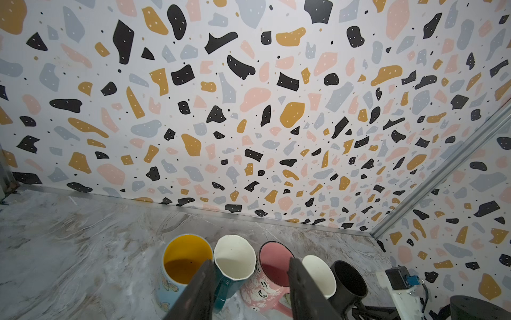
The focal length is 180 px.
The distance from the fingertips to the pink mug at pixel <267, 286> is 11.1 inches.
